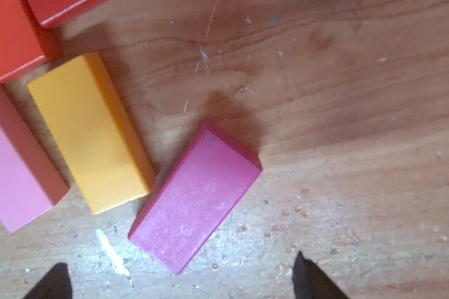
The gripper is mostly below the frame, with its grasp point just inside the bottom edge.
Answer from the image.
Q1. Which way is the magenta block located at (217, 170), left or right of the gripper jaws?
A1. right

Q2. Compute the up-down displacement of the magenta block located at (217, 170) from the gripper's pointing axis in the gripper's own frame.
A2. 0.5 inches up

Q3. Would a 0.93 inches advance of the TCP along its approach vector fall short of the magenta block located at (217, 170)? Write 1 for yes and 0 for no.
A3. 1

